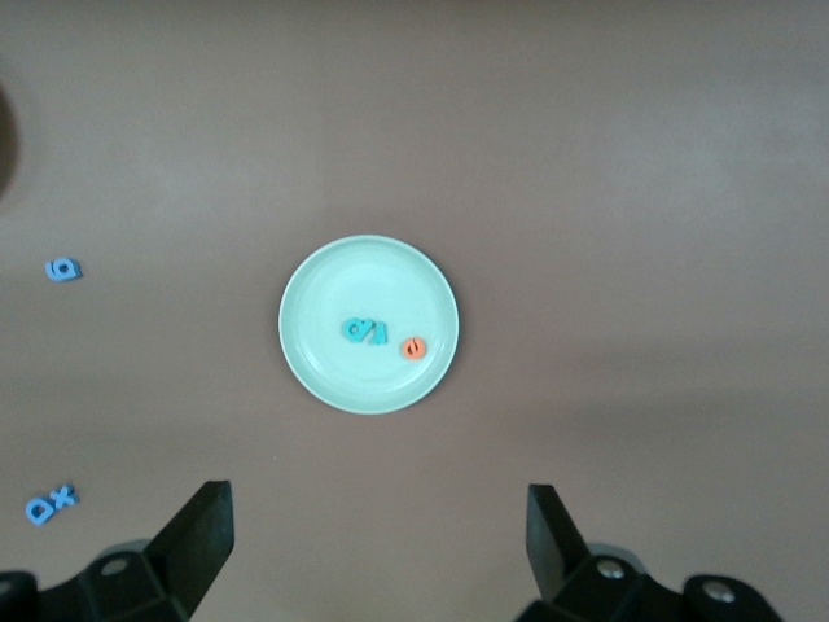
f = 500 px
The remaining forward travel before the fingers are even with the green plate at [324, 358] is 41.2 cm.
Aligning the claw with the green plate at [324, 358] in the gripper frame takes 9.2 cm left and 4.0 cm down.
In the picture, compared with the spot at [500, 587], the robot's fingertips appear higher.
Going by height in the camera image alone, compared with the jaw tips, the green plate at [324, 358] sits higher.
